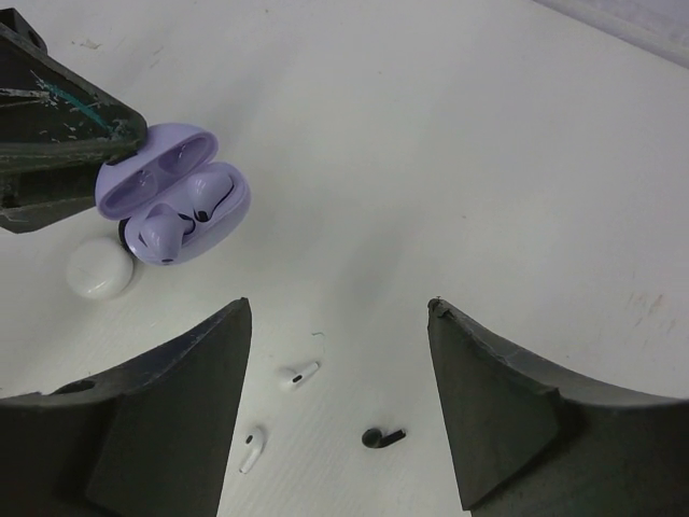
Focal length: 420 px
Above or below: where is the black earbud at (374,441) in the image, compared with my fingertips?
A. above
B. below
B. below
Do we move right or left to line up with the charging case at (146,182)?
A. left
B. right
A. left
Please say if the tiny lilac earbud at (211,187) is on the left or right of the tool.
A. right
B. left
B. left
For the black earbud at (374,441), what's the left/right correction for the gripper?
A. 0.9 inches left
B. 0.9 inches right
B. 0.9 inches right
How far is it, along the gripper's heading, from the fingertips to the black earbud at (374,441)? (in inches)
0.3 inches
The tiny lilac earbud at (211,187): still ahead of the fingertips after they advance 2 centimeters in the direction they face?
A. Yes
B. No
A. Yes
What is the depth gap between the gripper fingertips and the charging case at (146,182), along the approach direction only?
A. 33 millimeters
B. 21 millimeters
A. 33 millimeters
